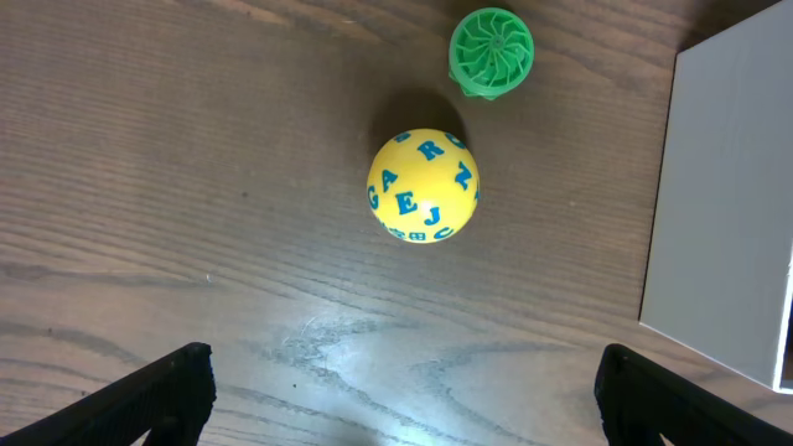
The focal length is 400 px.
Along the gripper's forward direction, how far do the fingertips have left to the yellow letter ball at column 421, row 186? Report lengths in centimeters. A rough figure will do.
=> 12
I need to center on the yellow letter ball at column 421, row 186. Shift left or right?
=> right
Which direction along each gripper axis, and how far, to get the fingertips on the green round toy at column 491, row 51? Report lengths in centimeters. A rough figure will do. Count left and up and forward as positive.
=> (-6, 6, 19)
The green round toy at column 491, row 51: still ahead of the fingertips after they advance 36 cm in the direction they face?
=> No
